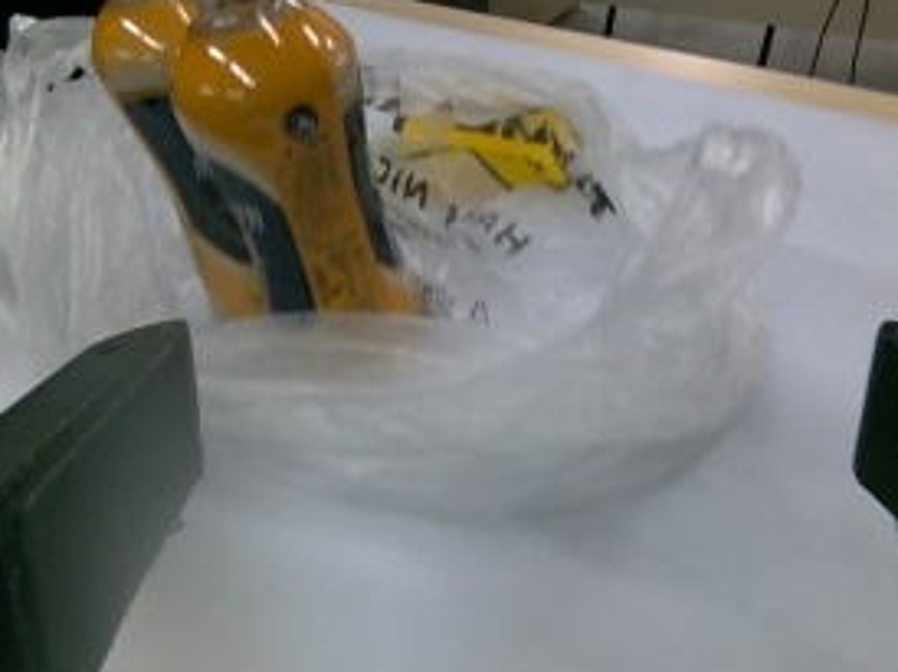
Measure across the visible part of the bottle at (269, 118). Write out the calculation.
True size: about 5.3 cm
Endpoints: (189, 139), (361, 96)
Size in pixels = sqrt((361 - 189)^2 + (139 - 96)^2) = 177 px
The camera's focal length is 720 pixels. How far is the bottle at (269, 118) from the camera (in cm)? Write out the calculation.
Distance from the camera = focal length * true size / size in pixels = 720 * 5.3 / 177 = 21.6 cm
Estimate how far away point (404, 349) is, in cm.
25.1
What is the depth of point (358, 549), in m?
0.225
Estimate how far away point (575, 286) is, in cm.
29.1
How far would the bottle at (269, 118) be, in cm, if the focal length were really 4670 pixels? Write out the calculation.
Distance from the camera = focal length * true size / size in pixels = 4670 * 5.3 / 177 = 139.8 cm
